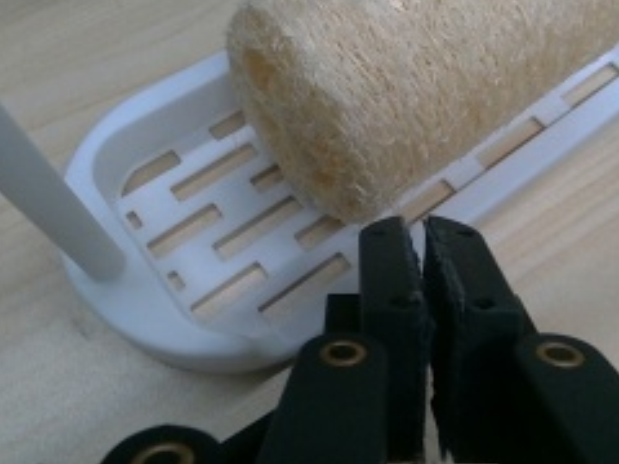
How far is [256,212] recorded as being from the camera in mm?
130

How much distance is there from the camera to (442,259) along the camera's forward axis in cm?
8.5

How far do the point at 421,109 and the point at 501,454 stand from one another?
5.7 cm

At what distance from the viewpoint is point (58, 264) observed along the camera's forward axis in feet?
0.421

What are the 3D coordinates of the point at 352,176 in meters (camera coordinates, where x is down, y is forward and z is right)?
(-0.010, 0.099, 0.008)

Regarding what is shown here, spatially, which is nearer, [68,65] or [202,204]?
[202,204]

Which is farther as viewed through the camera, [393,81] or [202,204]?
[202,204]

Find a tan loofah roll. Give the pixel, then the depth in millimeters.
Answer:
(439,52), 96 millimeters

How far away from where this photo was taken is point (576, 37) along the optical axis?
0.352 feet

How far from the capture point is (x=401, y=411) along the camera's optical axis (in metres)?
0.076

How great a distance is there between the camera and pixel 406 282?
80mm

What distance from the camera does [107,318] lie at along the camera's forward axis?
0.108 metres

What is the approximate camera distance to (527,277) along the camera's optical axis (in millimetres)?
124

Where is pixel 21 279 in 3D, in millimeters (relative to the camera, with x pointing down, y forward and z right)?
(10, 127, -61)

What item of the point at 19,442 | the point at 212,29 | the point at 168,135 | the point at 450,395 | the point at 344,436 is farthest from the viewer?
the point at 212,29

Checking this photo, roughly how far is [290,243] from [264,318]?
18 millimetres

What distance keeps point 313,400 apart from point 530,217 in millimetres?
89

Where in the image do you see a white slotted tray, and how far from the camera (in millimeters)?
[156,308], 107 millimeters

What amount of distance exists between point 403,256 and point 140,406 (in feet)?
0.209
